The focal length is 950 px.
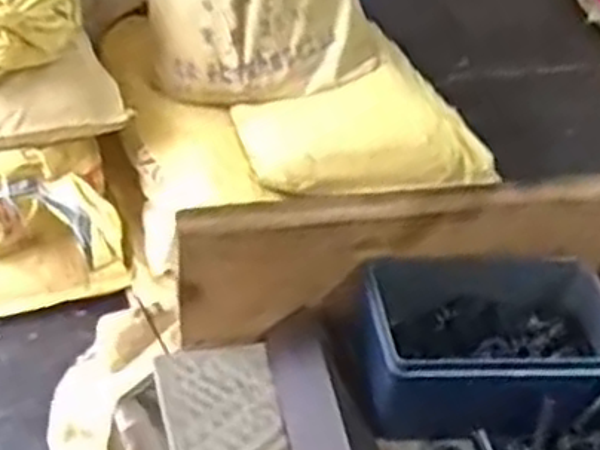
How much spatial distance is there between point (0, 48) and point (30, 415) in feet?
2.033

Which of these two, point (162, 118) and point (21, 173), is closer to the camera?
point (21, 173)

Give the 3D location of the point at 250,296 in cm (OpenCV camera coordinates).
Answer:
(-3.1, 4.4, 58.7)

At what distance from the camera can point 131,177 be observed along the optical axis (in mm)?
1983

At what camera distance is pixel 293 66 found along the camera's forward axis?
6.241 feet

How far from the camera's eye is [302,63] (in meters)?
1.908

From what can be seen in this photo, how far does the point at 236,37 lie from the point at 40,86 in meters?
0.388

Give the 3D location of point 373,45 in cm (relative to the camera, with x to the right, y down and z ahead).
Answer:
(14.6, -36.1, 194.0)

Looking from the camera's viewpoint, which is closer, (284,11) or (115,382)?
(115,382)

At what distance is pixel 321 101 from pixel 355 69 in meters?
0.095

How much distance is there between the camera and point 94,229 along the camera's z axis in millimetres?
1695

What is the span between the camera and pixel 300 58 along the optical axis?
1.900 m

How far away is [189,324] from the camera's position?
1.939 feet

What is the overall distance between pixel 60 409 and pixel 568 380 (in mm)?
544

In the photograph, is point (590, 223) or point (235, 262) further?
point (590, 223)

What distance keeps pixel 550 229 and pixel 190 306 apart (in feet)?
0.769

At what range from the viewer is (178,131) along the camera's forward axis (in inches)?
76.24

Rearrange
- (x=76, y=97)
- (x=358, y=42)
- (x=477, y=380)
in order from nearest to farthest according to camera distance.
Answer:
(x=477, y=380), (x=76, y=97), (x=358, y=42)

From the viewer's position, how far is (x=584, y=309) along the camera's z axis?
638 millimetres

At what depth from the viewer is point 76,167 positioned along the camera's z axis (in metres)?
1.765

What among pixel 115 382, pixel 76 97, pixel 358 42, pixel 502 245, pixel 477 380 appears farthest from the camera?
pixel 358 42

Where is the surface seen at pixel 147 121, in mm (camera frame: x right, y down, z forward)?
(-317, -216, 1963)

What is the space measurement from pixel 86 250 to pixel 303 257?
1.208m
